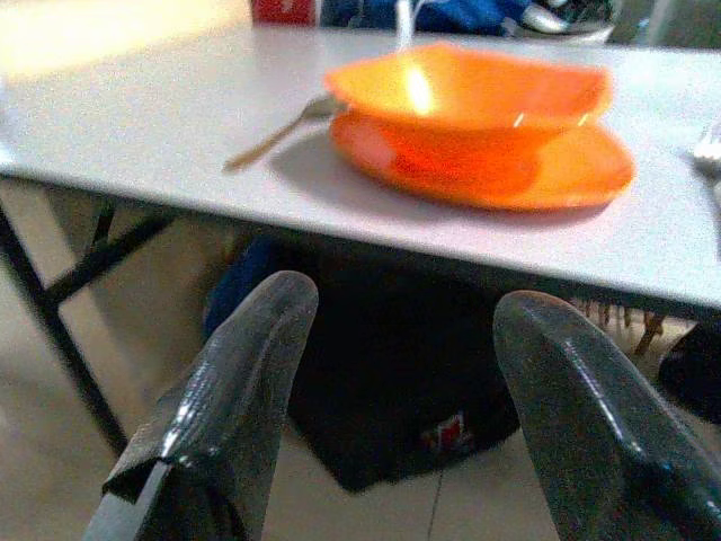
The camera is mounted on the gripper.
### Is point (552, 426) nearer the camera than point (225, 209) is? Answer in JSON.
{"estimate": true}

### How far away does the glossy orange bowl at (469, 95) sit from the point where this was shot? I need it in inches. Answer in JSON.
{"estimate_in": 14.8}

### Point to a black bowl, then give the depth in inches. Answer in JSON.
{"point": null, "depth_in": null}

